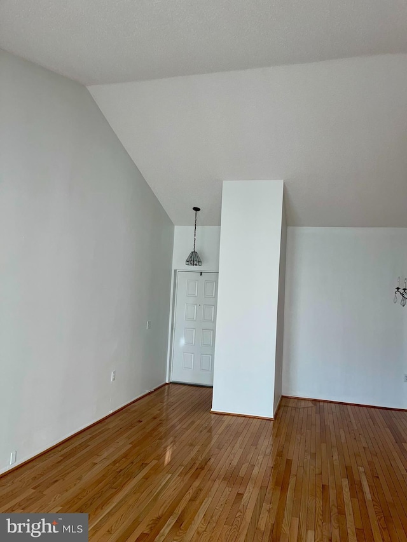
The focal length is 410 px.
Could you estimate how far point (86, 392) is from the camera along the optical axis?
4211mm

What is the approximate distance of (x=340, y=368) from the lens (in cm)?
604

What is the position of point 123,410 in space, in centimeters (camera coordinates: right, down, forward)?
(-97, 168, 495)

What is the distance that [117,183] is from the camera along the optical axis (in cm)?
475

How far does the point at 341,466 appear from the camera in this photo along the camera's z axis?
11.7ft

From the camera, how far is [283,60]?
139 inches

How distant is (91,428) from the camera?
4223mm

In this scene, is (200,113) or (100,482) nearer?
(100,482)

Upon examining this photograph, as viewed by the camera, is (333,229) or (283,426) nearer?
(283,426)

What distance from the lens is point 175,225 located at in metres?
6.73

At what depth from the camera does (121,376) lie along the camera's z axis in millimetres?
4973

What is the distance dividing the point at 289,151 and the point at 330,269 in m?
2.24

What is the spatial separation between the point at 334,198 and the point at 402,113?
5.12ft

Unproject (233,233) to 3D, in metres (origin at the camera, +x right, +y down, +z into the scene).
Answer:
(0.38, -0.47, 5.19)

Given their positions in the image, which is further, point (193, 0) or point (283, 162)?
point (283, 162)

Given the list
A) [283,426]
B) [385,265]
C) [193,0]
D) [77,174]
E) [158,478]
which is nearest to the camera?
[193,0]

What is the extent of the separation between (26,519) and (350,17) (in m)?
3.82

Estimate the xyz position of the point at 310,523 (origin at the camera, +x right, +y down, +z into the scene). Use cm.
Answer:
(68, 160, 260)

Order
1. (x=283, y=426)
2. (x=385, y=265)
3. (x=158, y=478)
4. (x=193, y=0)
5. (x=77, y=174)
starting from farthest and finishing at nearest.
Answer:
(x=385, y=265) → (x=283, y=426) → (x=77, y=174) → (x=158, y=478) → (x=193, y=0)

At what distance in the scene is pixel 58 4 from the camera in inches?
102

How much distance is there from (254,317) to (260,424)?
124 cm

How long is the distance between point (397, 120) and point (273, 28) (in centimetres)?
183

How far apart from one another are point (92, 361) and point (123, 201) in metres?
1.89
